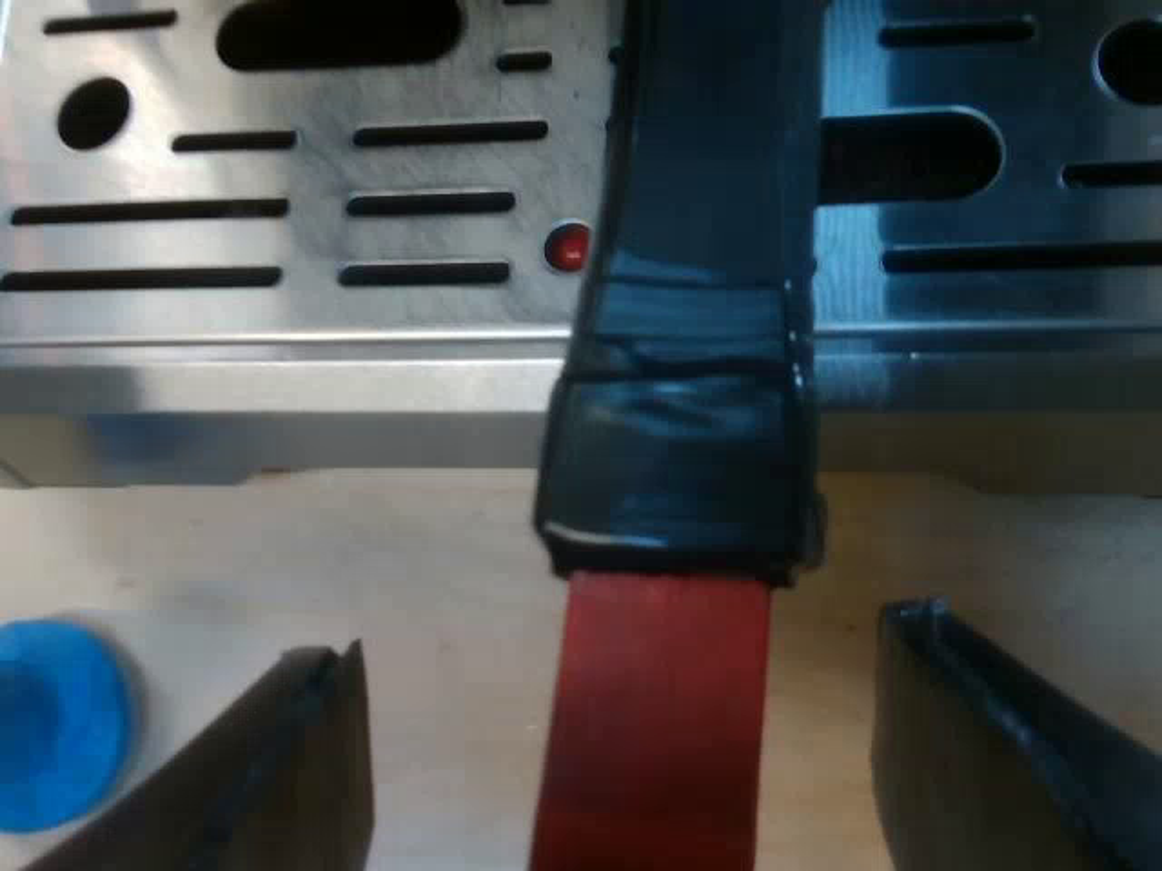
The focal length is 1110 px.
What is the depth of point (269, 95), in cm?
24.5
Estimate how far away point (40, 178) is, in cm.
24.9
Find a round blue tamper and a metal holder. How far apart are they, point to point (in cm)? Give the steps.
Round blue tamper: at (55, 726), depth ~ 25.7 cm
Metal holder: at (699, 365), depth ~ 10.4 cm
Gap across the image ~ 15.1 cm
Depth gap = 25.7 - 10.4 = 15.3 cm
Straight-line distance = sqrt(gap across the image**2 + depth gap**2) = sqrt(15.1**2 + 15.3**2) = 21.5 cm
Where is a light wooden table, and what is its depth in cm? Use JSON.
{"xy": [218, 545], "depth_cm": 28.4}
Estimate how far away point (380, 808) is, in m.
0.262
